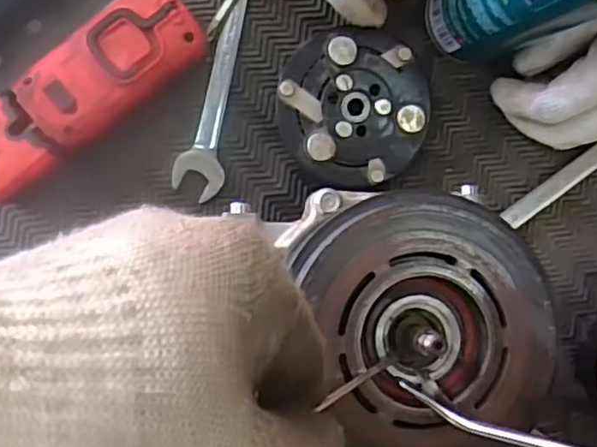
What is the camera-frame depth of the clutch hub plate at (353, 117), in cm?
43.4
